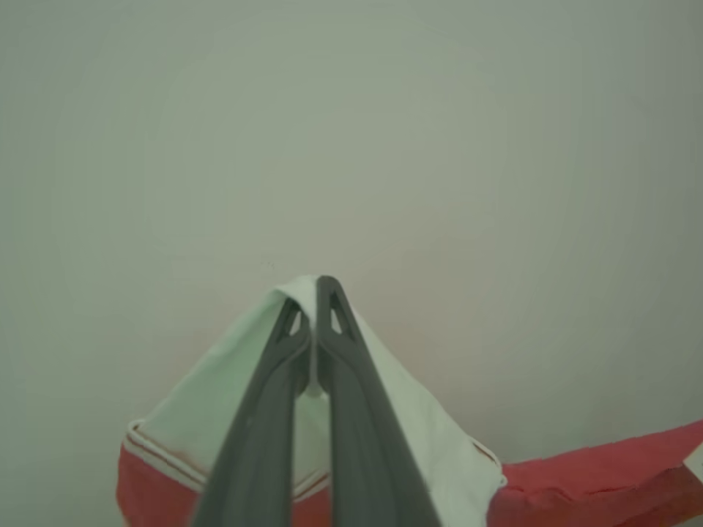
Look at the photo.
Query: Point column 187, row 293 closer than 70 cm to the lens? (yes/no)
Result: Yes
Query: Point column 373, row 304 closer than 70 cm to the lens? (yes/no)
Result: Yes
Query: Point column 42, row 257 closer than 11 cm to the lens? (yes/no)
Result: No
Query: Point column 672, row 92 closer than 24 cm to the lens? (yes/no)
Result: No
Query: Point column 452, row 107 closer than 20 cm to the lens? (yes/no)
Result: No
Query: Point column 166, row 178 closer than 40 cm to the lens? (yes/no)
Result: Yes
